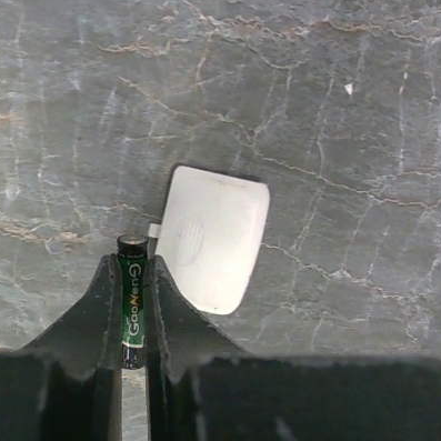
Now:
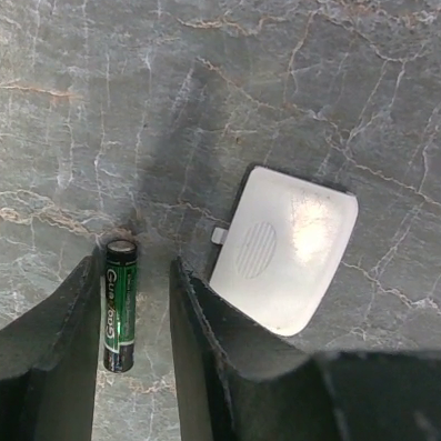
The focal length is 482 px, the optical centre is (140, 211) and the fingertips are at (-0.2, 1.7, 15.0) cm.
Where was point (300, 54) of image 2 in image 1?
[204, 68]
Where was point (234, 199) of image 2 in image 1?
[164, 196]
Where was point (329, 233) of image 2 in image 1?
[248, 219]
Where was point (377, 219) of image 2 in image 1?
[288, 203]
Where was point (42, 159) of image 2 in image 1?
out of view
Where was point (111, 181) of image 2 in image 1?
[54, 190]
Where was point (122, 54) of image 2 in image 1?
[54, 79]
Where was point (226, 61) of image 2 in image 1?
[143, 78]
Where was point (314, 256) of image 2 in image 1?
[238, 240]
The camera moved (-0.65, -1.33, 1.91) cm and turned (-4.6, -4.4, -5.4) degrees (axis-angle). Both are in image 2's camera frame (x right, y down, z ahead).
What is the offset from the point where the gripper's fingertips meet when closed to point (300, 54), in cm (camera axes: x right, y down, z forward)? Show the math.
In image 1: (204, 68)
Lens distortion: small
Corrected for the turn = (204, 68) rotated by (4.6, 4.4, 5.4) degrees = (260, 31)
Disparity in x = 260 − 300 = -40 px
Pixels from centre = 260 − 140 = 120 px
Depth = (focal length × move right − pixels from centre × move ahead) ÷ disparity = (482 × (-0.65) − 120 × 1.91) ÷ (-40) = (-313.3 − 229.2) ÷ (-40) = -542.5 ÷ (-40) = 13.6 cm
Right of the camera = (x − centre x) × depth ÷ focal length = (300 − 140) × 13.6 ÷ 482 = 4.5 cm
Down from the camera = (y − centre y) × depth ÷ focal length = (54 − 211) × 13.6 ÷ 482 = -4.4 cm
From the fingertips = (right, down, depth) − fingertips = (4.5, -4.4, 13.6) − (-0.2, 1.7, 15.0) = (4.7, -6.1, -1.4) cm
If I closed now, would that point be between the fingertips? no
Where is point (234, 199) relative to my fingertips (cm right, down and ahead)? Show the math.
In image 1: (164, 196)
Lens distortion: small
Corrected for the turn = (164, 196) rotated by (4.6, 4.4, 5.4) degrees = (205, 161)
Disparity in y = 161 − 199 = -38 px
Pixels from centre = 161 − 211 = -50 px
Depth = (focal length × move down − pixels from centre × move ahead) ÷ disparity = (482 × (-1.33) − (-50) × 1.91) ÷ (-38) = (-641.06 − (-95.5)) ÷ (-38) = -545.56 ÷ (-38) = 14.4 cm
Right of the camera = (x − centre x) × depth ÷ focal length = (234 − 140) × 14.4 ÷ 482 = 2.8 cm
Down from the camera = (y − centre y) × depth ÷ focal length = (199 − 211) × 14.4 ÷ 482 = -0.4 cm
From the fingertips = (right, down, depth) − fingertips = (2.8, -0.4, 14.4) − (-0.2, 1.7, 15.0) = (3.0, -2.1, -0.6) cm
If I closed now, would that point be between the fingertips? maybe
